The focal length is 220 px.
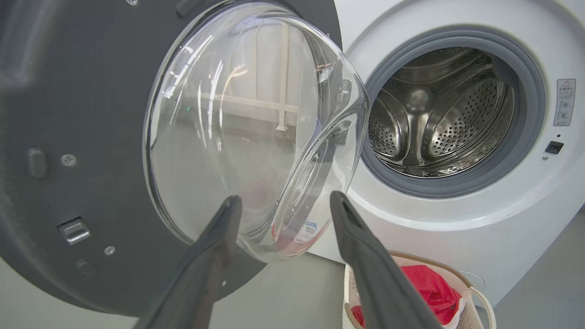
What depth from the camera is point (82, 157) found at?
4.94 inches

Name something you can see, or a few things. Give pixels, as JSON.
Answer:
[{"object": "door glass", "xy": [247, 133]}]

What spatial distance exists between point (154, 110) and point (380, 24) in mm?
394

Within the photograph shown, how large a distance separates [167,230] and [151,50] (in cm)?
14.0

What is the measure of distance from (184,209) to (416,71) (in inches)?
27.49

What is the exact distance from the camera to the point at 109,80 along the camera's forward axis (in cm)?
12.7

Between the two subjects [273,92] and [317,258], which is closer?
[273,92]

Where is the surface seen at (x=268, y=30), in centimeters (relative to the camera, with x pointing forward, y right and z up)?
(20.3, -2.1, 11.8)

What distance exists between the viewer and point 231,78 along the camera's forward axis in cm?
17.9

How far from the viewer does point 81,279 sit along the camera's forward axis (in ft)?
0.48

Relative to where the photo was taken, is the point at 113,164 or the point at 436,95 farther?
the point at 436,95

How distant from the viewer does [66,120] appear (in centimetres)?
11.4

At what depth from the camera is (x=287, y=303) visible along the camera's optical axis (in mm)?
526

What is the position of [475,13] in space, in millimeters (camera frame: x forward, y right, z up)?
(331, 289, 229)

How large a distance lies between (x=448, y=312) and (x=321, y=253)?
0.32 m

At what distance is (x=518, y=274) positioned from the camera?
1.491 ft

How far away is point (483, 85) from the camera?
1.912 feet

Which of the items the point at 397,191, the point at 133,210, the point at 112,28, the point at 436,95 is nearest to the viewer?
the point at 112,28
